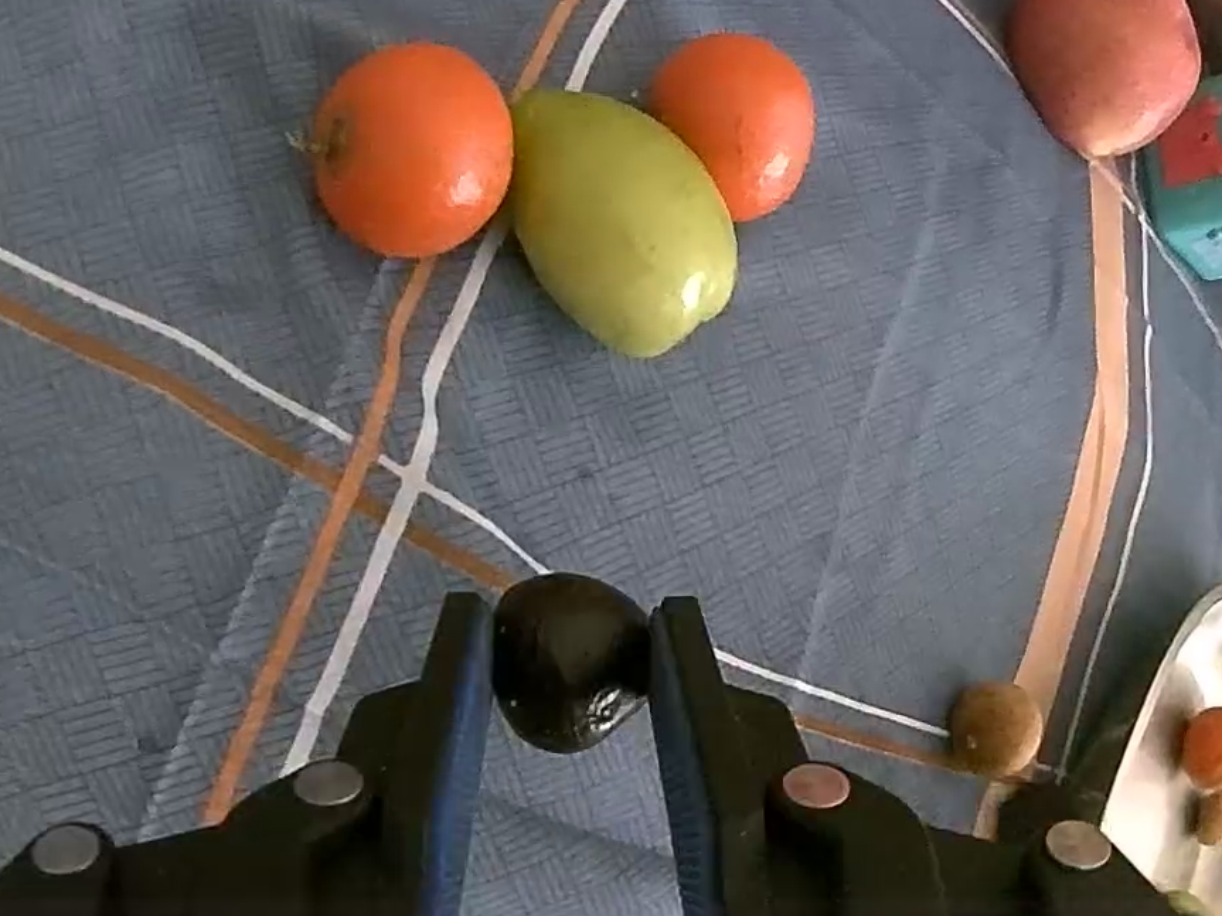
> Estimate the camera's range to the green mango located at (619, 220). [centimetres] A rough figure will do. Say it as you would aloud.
Fifteen centimetres
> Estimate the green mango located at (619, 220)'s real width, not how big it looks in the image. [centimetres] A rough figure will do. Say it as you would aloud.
Four centimetres
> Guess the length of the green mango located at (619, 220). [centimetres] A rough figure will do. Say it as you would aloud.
Five centimetres
